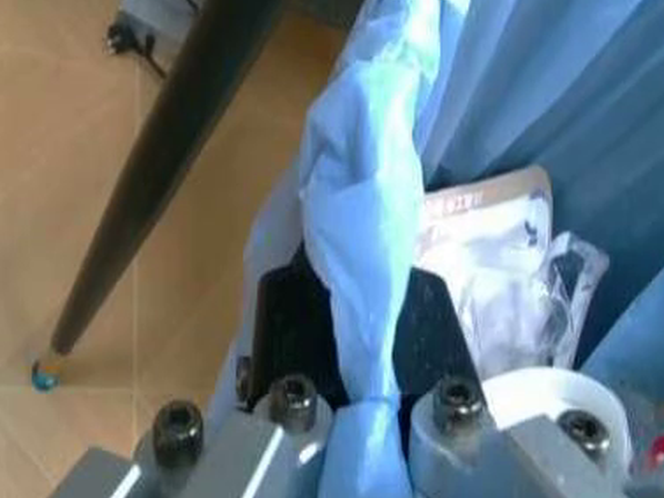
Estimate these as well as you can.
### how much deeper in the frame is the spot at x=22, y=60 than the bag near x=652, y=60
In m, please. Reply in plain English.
Just about 0.623m.

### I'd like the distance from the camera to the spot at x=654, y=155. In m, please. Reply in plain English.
Depth: 0.227m.

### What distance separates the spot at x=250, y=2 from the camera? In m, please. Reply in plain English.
The camera is 0.343m from the spot at x=250, y=2.

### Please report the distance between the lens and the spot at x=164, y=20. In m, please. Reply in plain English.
Depth: 0.942m.

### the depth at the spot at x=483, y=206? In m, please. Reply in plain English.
0.225m.

